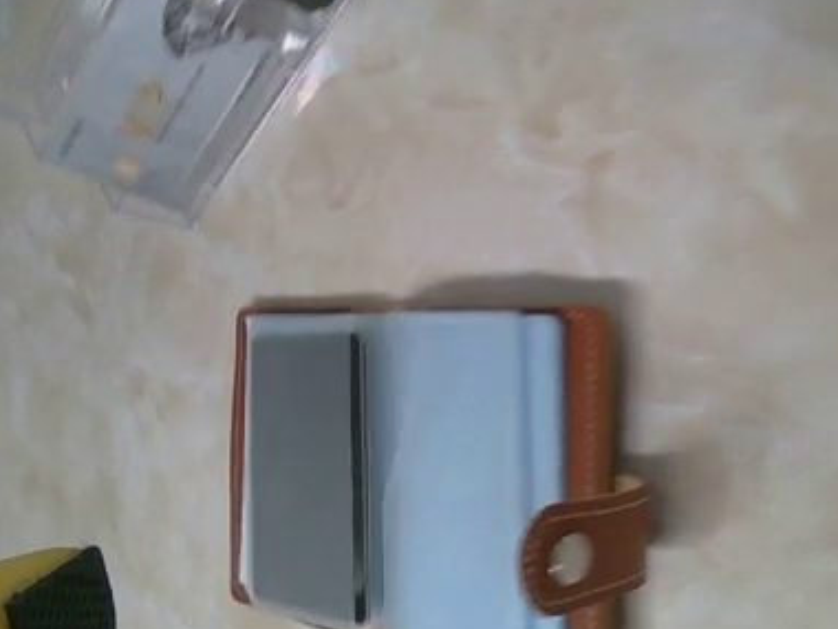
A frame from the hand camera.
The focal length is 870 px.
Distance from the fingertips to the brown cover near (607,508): 9.2 cm.
